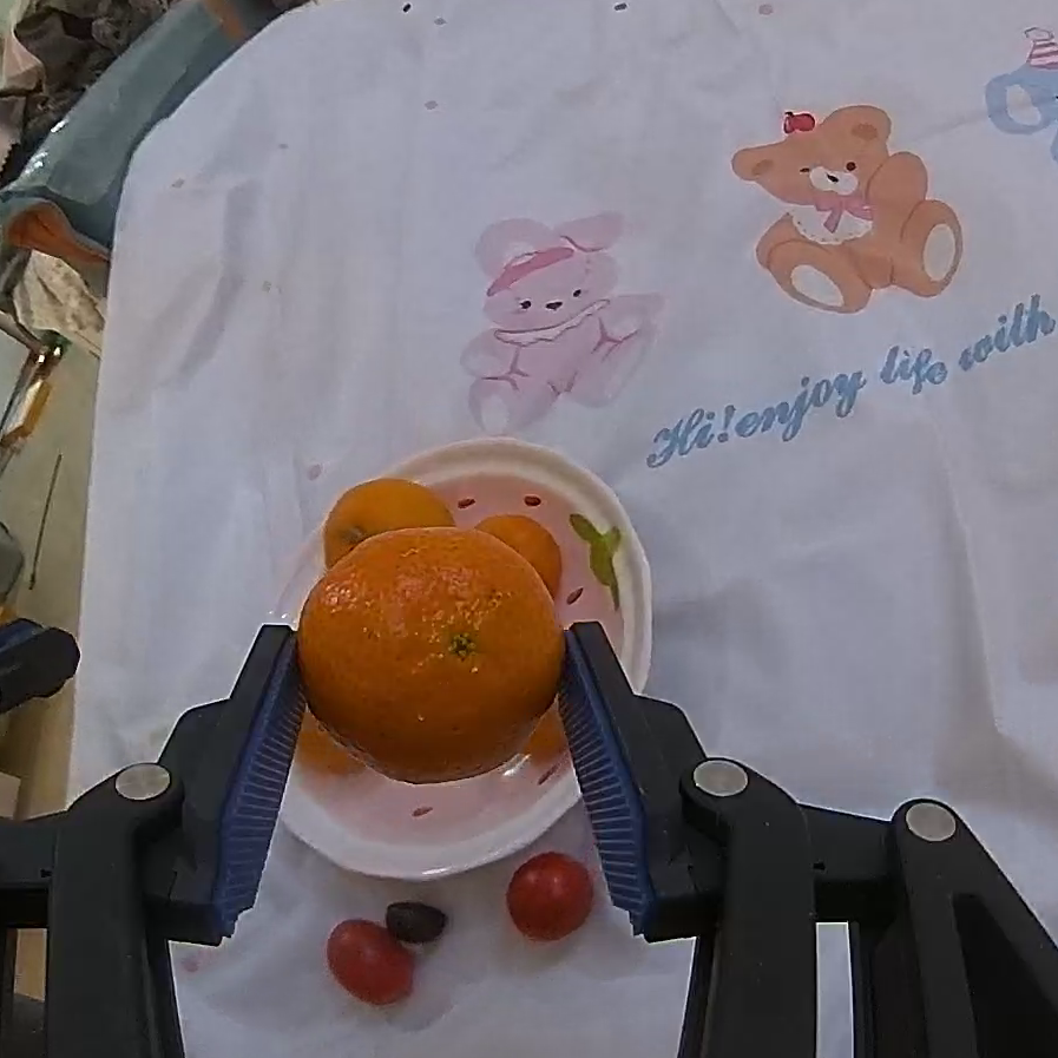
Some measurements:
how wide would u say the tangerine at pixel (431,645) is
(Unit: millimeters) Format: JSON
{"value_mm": 41}
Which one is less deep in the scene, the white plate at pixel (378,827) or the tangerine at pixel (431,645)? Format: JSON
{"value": "tangerine"}
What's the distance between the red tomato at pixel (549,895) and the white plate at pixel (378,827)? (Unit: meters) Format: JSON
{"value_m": 0.087}
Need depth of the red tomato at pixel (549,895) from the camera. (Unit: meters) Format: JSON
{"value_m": 0.213}
